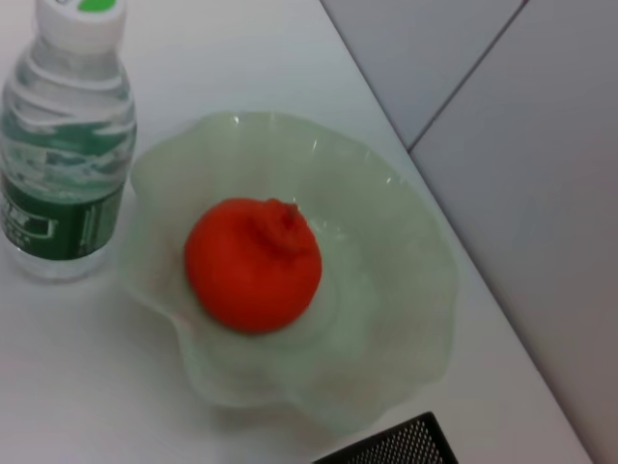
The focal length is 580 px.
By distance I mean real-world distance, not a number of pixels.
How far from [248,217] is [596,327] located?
250mm

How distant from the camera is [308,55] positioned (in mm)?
562

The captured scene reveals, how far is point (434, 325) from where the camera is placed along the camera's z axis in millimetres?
371

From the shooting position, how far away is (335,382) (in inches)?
14.06

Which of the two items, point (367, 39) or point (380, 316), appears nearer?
point (380, 316)

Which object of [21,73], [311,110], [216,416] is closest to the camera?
[21,73]

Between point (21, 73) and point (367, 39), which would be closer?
point (21, 73)

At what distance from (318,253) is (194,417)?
0.118 metres

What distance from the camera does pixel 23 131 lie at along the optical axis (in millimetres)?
252

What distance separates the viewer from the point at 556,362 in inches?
17.15

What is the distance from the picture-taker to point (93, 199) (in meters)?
0.284

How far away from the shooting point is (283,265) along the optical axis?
1.120ft

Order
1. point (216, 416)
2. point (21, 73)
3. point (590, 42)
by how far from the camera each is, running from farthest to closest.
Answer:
point (590, 42)
point (216, 416)
point (21, 73)

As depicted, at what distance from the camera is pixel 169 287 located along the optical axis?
0.363 metres

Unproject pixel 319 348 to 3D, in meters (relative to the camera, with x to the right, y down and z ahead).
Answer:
(0.002, 0.074, 0.376)

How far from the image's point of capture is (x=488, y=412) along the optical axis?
40.8 cm

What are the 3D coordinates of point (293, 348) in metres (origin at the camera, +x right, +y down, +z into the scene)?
(-0.014, 0.073, 0.369)

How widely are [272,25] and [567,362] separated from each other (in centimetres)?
39.4

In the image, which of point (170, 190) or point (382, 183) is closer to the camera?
point (170, 190)

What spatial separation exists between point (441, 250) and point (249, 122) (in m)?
0.159

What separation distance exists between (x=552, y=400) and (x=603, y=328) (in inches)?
2.88

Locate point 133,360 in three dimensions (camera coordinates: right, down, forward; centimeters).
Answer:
(-10.2, 7.1, 33.2)

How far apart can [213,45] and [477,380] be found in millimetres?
351
